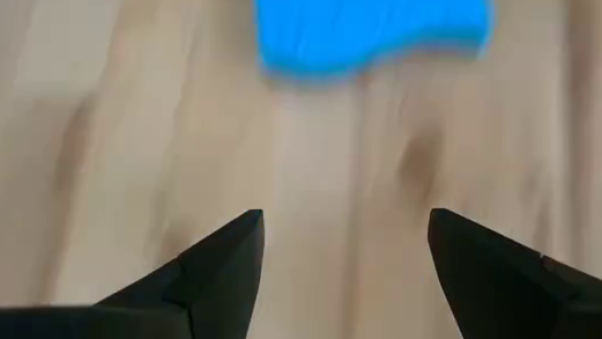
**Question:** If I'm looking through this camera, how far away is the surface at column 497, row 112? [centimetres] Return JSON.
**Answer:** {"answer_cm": 16.8}

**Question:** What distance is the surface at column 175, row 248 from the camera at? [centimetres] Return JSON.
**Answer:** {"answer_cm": 16.8}

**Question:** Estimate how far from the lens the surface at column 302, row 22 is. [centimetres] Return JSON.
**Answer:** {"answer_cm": 16.5}

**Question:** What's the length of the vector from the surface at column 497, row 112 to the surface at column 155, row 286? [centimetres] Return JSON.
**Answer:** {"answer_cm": 16.2}

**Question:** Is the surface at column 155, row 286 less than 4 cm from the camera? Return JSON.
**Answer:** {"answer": false}

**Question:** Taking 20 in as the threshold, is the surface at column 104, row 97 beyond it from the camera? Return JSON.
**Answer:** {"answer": false}

